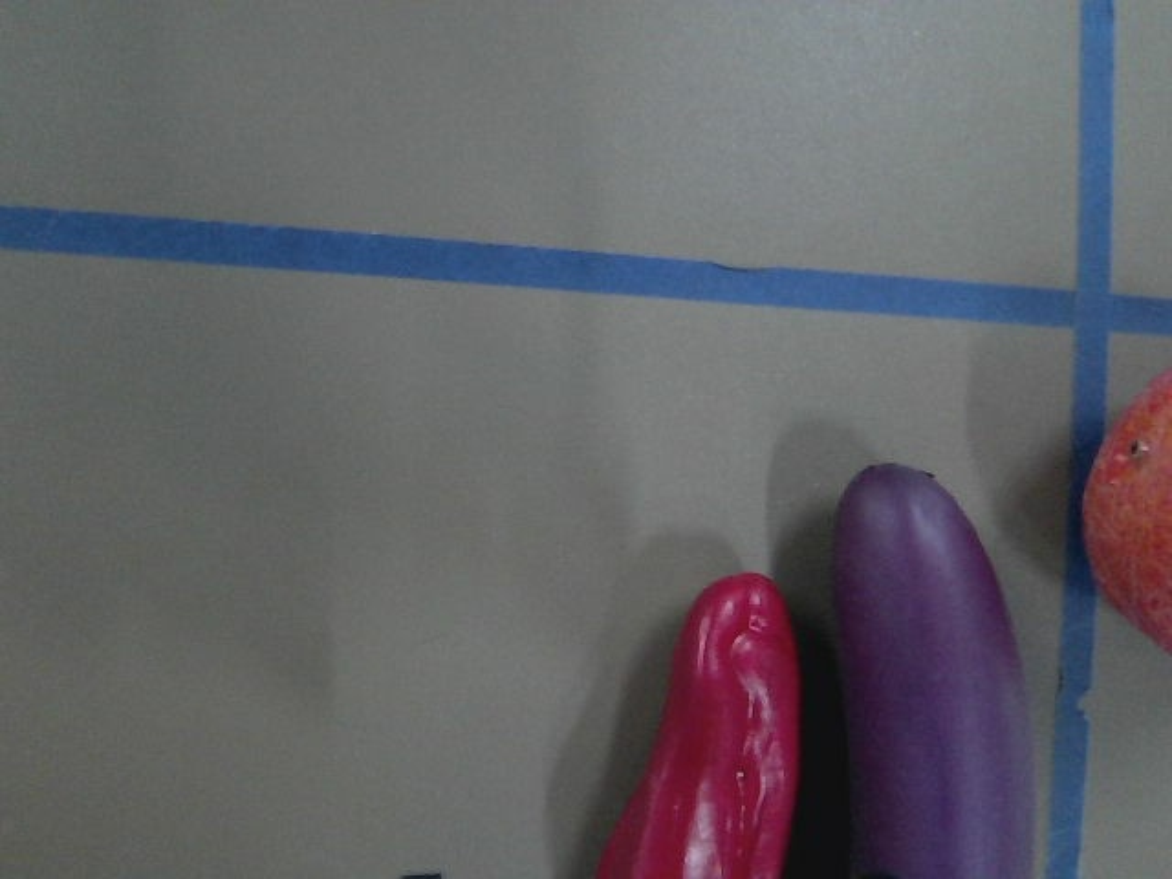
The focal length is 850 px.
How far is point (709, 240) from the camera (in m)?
0.211
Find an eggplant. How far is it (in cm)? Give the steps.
Position in the image: (934, 685)
Edges: (843, 679), (1020, 666)
Apparent span = √((1020 − 843)² + (679 − 666)²) = 177 px
Actual span ≈ 3.8 cm
Depth = focal length × actual span / apparent span = 850 × 3.8 / 177 = 18.2 cm
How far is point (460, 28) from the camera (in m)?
0.204
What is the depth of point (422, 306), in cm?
20.3
